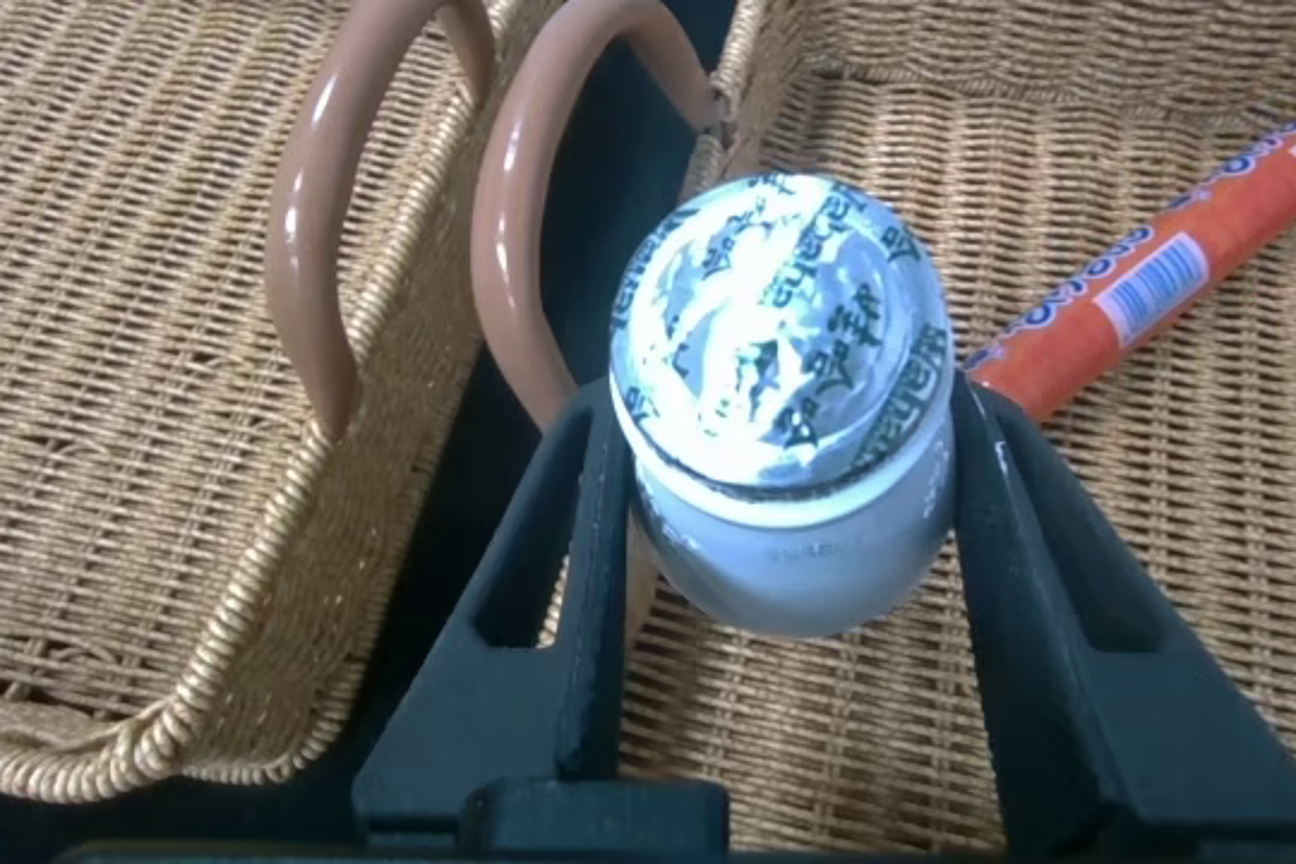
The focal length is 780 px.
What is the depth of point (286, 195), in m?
0.151
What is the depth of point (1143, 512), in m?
0.241
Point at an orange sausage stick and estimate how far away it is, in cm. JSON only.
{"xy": [1167, 241], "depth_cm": 24.4}
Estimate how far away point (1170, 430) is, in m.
0.250
